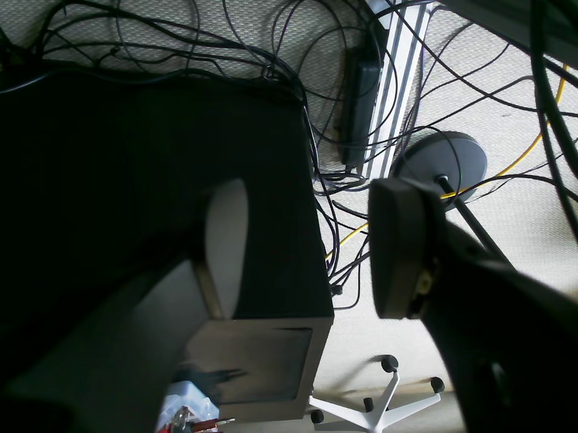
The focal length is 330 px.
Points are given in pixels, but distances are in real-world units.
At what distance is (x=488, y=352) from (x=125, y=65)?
694 millimetres

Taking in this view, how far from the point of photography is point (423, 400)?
154.4cm

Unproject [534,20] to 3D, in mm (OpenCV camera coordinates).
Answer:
(156, -125, 194)

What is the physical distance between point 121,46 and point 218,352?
0.56 metres

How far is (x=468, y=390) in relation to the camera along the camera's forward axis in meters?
0.07

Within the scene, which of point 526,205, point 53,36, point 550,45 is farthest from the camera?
point 526,205

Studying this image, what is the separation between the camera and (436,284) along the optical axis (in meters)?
0.09

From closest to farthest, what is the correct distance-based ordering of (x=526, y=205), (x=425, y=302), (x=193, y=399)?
1. (x=425, y=302)
2. (x=193, y=399)
3. (x=526, y=205)

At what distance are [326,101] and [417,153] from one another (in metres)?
0.24

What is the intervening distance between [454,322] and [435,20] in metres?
0.65

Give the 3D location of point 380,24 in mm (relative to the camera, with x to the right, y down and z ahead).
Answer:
(149, -310, 518)

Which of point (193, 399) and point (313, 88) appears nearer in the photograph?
point (193, 399)

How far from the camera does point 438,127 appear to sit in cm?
69.1

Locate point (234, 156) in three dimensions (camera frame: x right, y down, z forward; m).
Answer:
(-0.065, -0.073, 0.407)

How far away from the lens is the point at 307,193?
0.36 metres

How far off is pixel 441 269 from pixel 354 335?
51.98 inches

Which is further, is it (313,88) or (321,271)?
(313,88)

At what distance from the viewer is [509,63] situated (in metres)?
0.60

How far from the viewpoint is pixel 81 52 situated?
594mm

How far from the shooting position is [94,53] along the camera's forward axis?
23.40 inches

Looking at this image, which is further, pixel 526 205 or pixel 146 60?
pixel 526 205

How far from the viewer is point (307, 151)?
17.15 inches

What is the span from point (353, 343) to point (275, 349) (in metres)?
1.18
